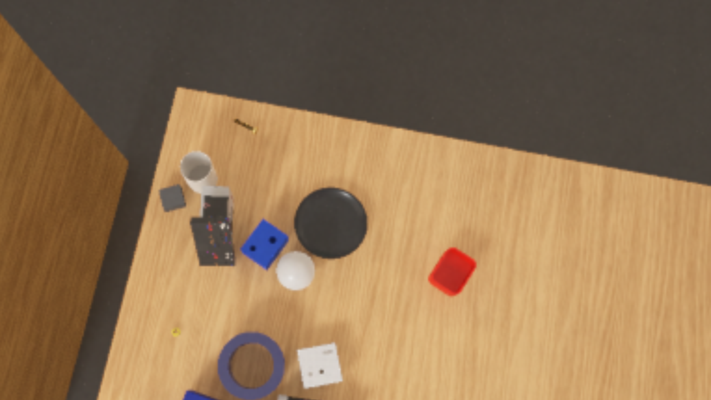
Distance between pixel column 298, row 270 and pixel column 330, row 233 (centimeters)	11.4
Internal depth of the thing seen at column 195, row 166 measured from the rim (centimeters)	7.1
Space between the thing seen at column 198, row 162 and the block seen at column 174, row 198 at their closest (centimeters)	1.4
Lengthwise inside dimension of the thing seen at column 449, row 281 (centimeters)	6.7
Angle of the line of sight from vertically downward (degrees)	16
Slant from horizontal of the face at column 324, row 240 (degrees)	1
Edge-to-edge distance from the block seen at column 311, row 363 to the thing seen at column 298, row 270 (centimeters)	10.0
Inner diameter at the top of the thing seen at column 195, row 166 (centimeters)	5.3
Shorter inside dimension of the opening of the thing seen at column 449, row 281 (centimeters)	5.3
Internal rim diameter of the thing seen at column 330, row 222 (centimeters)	13.0
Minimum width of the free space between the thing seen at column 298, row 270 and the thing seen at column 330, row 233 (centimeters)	1.4
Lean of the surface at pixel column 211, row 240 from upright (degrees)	25
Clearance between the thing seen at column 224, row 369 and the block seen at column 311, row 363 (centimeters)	2.5
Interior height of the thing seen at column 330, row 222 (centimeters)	1.0
